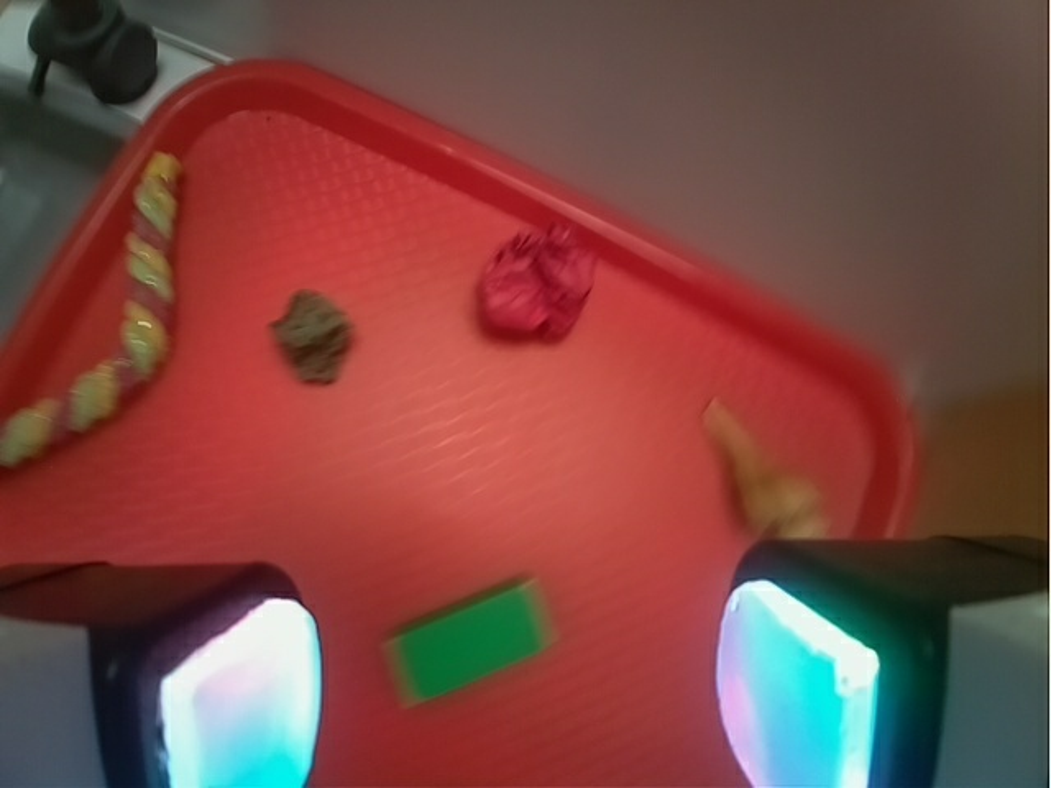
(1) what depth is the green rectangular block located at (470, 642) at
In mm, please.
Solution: Approx. 243 millimeters.
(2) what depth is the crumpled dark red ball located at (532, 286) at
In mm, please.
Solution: Approx. 270 millimeters.
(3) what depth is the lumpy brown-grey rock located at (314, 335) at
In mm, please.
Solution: Approx. 251 millimeters.
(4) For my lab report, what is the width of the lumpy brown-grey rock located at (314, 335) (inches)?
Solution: Approx. 1.4 inches.
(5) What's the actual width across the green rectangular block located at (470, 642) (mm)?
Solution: Approx. 37 millimeters.
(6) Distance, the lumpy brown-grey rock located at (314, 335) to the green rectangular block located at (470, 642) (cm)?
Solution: Approx. 15.8 centimeters.
